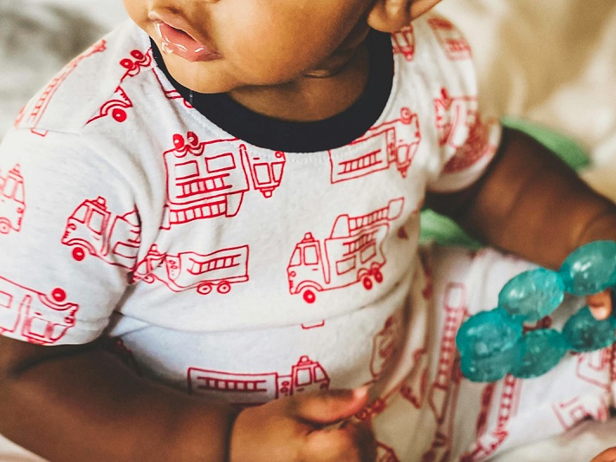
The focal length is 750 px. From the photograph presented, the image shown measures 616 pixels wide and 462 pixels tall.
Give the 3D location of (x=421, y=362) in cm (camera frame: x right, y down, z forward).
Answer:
(10, 12, 66)

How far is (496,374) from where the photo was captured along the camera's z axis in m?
0.60

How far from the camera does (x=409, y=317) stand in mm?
665

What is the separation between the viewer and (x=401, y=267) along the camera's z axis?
61cm

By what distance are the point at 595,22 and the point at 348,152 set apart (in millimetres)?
682

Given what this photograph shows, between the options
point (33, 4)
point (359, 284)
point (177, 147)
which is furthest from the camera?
point (33, 4)

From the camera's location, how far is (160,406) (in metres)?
0.52

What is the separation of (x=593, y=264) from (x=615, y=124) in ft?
1.41

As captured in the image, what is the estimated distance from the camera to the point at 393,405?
625 millimetres

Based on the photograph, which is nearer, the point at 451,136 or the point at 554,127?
the point at 451,136

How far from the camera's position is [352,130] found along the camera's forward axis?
1.77 feet

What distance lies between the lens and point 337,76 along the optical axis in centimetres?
52

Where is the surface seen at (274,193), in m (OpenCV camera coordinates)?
(-0.02, -0.03, 0.52)

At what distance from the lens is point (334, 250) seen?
554 millimetres

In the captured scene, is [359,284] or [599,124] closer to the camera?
[359,284]

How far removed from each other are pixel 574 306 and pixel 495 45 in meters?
0.44

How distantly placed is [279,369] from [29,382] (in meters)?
0.18

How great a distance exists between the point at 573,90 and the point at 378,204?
56 cm

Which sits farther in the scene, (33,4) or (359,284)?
(33,4)

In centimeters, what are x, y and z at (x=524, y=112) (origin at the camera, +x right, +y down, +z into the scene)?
(28, -16, 98)

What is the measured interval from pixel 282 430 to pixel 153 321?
0.13 meters

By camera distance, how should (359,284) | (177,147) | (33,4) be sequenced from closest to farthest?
(177,147)
(359,284)
(33,4)

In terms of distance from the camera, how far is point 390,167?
1.87 ft
